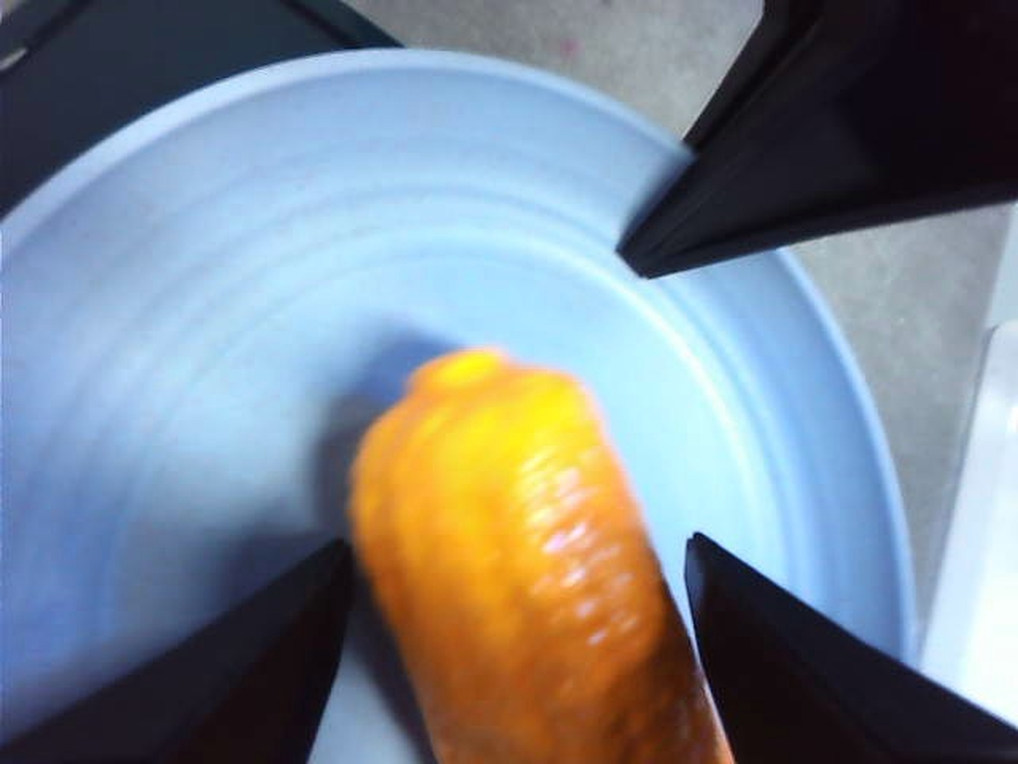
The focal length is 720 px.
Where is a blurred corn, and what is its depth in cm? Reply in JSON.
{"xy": [511, 559], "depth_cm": 10.0}
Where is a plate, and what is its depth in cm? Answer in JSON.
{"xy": [191, 288], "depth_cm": 12.6}
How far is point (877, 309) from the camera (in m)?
0.350
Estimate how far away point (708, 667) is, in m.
0.110
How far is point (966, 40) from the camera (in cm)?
9.5
